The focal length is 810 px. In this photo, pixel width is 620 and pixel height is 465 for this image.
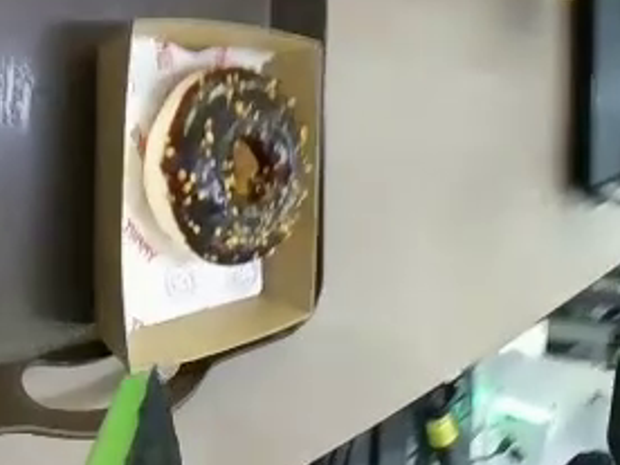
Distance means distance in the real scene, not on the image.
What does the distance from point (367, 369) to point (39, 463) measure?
0.858 feet

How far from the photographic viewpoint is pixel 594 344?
2570 millimetres

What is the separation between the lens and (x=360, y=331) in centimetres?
53.7

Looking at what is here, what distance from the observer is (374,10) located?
0.510 m

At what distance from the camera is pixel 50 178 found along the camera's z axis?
0.331 meters

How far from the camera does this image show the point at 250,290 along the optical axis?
42.4 centimetres

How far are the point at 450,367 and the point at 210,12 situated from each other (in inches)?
14.83

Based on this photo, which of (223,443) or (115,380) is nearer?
(115,380)

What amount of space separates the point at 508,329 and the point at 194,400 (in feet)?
1.317

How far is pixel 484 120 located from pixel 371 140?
17.0 cm

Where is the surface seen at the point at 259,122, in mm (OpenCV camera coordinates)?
(-24, -52, 382)

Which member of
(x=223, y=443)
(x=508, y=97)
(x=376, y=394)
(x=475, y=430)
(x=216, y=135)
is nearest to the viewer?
(x=216, y=135)

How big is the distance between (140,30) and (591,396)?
0.879 metres

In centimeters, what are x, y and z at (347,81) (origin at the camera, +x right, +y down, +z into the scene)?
(2.2, -9.2, 49.5)

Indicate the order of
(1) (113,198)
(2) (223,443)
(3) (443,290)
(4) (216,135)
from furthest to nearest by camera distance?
(3) (443,290) > (2) (223,443) > (4) (216,135) > (1) (113,198)

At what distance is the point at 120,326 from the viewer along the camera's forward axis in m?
0.327

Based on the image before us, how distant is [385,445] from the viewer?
843 millimetres

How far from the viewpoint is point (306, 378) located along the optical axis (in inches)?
19.48

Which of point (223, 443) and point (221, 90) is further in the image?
point (223, 443)

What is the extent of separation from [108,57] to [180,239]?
8.7 cm

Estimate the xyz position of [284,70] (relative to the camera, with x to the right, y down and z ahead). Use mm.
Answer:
(-14, -82, 408)

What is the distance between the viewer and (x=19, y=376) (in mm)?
322

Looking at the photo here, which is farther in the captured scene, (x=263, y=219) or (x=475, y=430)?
(x=475, y=430)
